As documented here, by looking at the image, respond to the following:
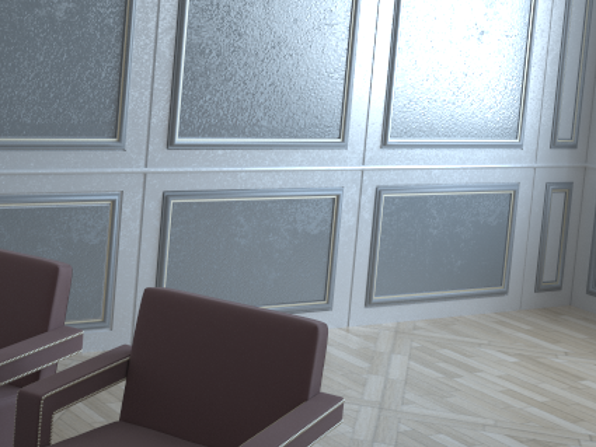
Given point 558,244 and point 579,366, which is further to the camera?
point 558,244

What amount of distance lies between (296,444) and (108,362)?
0.53 meters

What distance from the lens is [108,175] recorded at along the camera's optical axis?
4395mm

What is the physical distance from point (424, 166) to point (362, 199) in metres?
0.34

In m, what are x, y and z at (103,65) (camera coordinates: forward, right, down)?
(4.29, -0.68, -0.55)

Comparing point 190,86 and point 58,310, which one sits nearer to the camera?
point 58,310

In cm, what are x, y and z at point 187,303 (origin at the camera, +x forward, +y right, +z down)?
(290, -26, 18)

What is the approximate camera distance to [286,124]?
4.84 m

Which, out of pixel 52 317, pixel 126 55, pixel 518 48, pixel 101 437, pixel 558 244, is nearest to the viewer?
pixel 101 437

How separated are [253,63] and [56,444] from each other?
7.60ft

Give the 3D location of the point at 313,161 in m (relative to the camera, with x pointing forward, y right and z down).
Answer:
(4.95, 0.06, -0.24)

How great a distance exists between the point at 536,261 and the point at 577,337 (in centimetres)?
48

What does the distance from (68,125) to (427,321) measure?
1.95m

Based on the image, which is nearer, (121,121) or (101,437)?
(101,437)

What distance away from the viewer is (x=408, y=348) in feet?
16.5

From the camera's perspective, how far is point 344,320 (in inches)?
205

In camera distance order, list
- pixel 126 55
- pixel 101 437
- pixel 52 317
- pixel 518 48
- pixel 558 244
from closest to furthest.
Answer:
pixel 101 437, pixel 52 317, pixel 126 55, pixel 518 48, pixel 558 244

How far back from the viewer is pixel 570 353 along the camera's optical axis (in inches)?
205

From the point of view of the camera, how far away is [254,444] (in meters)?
2.49

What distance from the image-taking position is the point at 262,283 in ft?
16.1

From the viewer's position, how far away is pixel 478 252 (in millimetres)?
5621

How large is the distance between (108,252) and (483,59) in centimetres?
192

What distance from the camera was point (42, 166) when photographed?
13.9 ft
